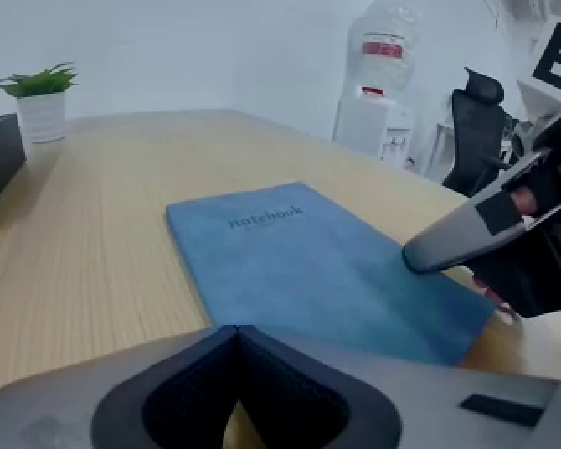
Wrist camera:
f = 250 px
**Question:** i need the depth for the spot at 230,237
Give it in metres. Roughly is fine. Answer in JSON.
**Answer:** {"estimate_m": 0.18}

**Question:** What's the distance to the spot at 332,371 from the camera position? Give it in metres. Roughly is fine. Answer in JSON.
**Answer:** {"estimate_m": 0.08}

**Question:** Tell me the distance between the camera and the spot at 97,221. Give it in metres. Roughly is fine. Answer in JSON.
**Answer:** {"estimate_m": 0.18}

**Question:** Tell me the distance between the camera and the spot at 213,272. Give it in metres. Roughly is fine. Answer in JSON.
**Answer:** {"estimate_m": 0.15}

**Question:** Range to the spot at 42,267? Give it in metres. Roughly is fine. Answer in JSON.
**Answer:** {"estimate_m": 0.13}

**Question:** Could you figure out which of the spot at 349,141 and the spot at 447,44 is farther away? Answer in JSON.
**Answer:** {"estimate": "spot at 447,44"}

